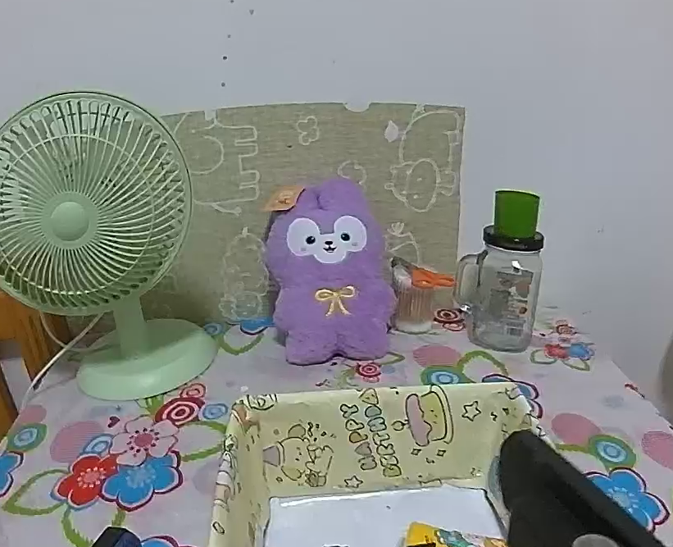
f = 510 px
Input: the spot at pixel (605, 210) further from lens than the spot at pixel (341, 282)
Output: Yes.
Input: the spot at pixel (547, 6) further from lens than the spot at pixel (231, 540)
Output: Yes.
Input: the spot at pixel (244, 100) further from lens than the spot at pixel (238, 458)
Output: Yes.
